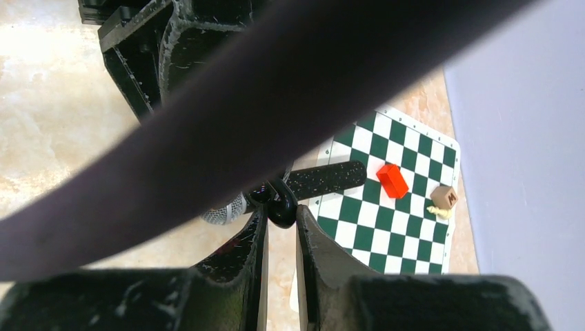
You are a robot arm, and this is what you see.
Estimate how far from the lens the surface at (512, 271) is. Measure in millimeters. 586 mm
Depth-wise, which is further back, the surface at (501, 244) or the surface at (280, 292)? the surface at (501, 244)
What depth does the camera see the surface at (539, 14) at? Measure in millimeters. 471 mm
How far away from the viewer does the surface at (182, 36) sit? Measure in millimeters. 80 mm
